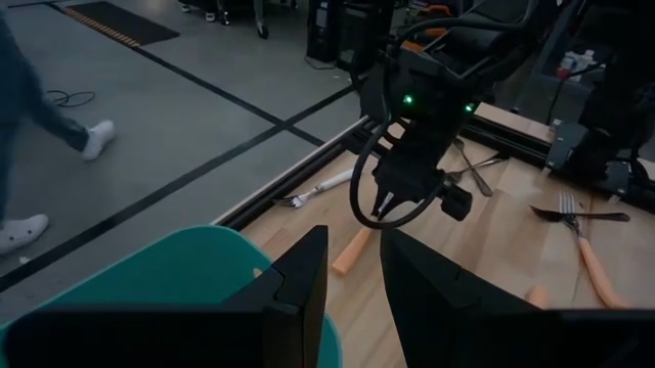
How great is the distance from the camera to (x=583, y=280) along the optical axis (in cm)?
42.9

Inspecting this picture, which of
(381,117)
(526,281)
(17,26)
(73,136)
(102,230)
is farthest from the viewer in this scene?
(17,26)

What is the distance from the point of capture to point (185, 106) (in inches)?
89.41

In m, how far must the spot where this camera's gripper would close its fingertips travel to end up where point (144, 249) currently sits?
0.223

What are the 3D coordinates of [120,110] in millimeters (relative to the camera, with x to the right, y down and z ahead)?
(-1381, -504, 2167)

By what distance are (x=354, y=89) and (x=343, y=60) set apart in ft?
1.556

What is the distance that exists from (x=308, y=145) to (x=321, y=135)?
0.505ft

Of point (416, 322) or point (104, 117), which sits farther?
point (104, 117)

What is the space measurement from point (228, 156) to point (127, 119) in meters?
0.786

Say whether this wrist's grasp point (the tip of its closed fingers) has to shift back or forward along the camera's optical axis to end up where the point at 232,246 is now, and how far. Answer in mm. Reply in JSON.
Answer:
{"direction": "forward", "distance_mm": 181}

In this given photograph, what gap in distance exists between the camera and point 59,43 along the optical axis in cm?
286.7

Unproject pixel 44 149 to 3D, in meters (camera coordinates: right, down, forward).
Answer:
(-1.576, -0.207, 1.811)

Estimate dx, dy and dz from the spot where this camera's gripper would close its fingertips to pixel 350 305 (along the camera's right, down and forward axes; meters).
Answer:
(0.014, 0.116, 0.268)

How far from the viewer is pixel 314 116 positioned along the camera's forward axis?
232.7 centimetres

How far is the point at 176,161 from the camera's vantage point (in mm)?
1839

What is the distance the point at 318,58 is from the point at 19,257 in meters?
2.588

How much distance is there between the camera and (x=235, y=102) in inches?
93.68

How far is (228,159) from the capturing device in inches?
73.96

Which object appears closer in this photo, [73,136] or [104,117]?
[73,136]

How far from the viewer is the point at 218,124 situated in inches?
84.75

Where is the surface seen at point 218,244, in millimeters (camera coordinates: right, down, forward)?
(-98, 51, 292)

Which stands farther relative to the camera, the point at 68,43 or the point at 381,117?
the point at 68,43

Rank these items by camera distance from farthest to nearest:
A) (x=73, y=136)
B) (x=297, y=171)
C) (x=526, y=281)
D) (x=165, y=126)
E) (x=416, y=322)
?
1. (x=165, y=126)
2. (x=73, y=136)
3. (x=297, y=171)
4. (x=526, y=281)
5. (x=416, y=322)

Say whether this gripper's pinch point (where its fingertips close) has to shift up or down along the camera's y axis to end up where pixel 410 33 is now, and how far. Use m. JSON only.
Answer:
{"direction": "up", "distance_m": 0.169}

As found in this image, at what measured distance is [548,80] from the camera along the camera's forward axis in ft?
7.377

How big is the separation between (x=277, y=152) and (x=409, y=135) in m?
1.651

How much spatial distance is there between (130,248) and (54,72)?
2.020m
